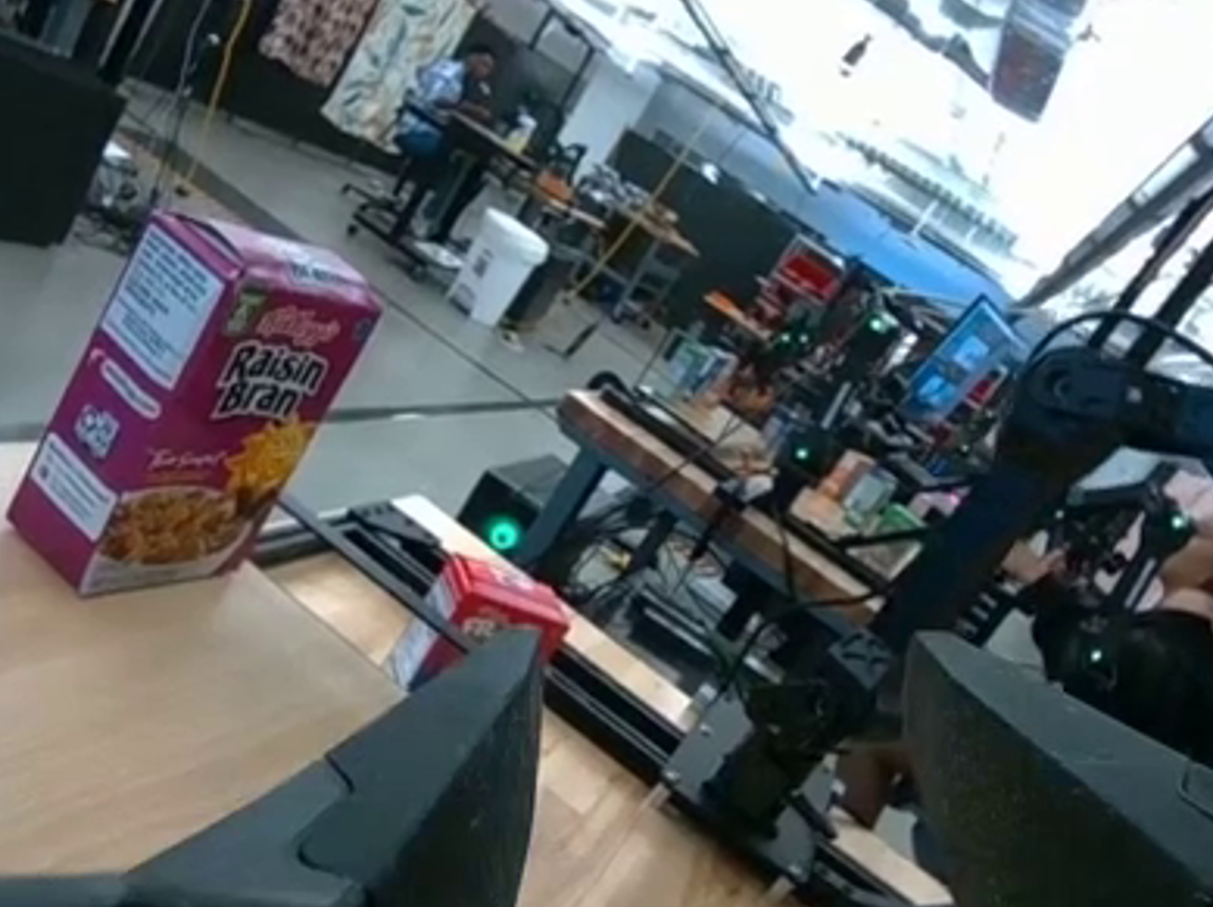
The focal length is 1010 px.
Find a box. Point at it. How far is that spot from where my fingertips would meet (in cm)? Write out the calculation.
Where the fingertips would meet: pixel (739, 684), depth ~ 11.0 cm
Box: pixel (241, 310), depth ~ 30.2 cm
Forward = object depth - fingertip depth = 30.2 - 11.0 = 19.2 cm
Right of the fingertips ~ -13.1 cm
Down from the fingertips ~ -7.8 cm
Distance = sqrt(forward**2 + right**2 + down**2) = sqrt(19.2**2 + (-13.1)**2 + (-7.8)**2) = 24.5 cm
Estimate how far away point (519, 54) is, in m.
5.17
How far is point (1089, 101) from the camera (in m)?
4.46
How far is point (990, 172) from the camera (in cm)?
467.6
